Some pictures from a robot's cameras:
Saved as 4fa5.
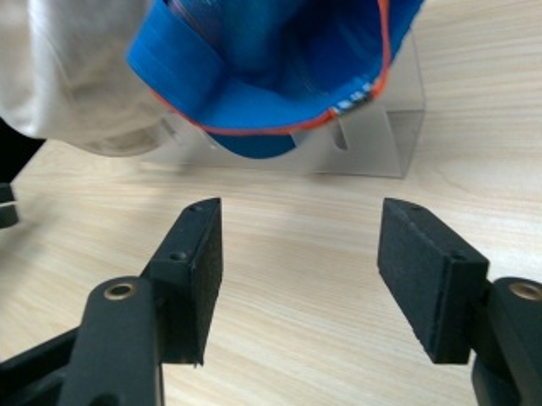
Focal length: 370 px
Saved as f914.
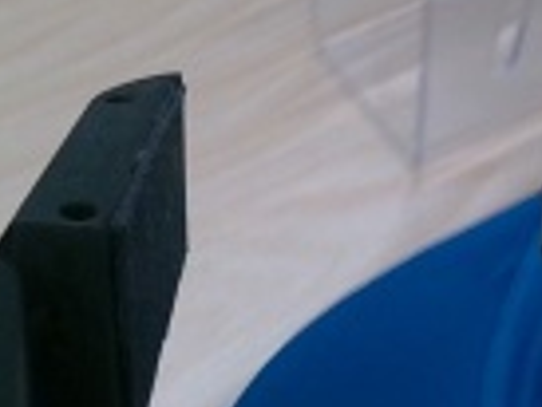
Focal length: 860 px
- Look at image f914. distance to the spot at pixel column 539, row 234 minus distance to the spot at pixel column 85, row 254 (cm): 11.7
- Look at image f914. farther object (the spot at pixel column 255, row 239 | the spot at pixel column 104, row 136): spot at pixel column 255, row 239
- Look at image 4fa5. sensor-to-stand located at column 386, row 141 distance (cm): 22.2
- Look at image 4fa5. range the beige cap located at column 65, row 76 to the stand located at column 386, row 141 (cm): 18.9
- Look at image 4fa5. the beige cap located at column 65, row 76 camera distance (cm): 20.5
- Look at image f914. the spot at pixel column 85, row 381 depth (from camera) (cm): 8.3
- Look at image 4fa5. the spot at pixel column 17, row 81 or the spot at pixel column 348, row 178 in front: spot at pixel column 17, row 81
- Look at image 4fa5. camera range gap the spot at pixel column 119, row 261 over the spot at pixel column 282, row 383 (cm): 12.6
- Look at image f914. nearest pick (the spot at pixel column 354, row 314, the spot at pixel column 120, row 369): spot at pixel column 120, row 369
